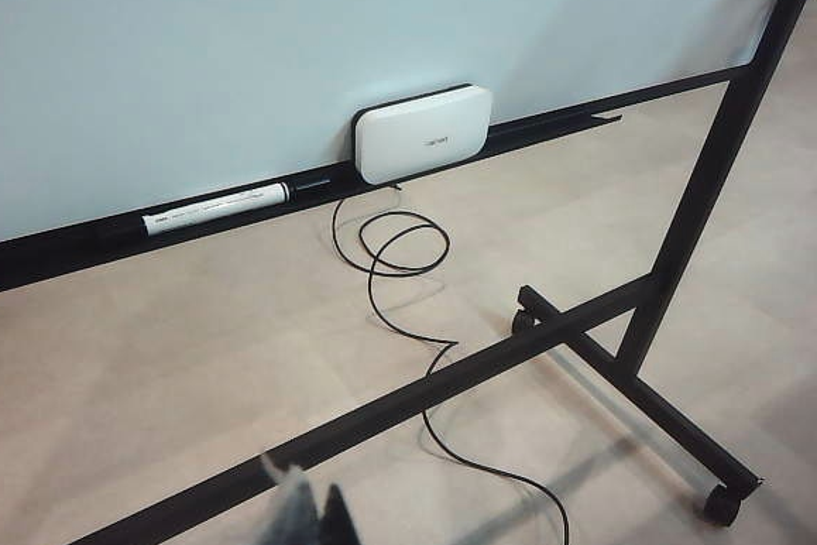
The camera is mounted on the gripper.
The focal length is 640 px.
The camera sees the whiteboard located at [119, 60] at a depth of 39 centimeters.
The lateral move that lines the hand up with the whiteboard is 15 centimeters left.
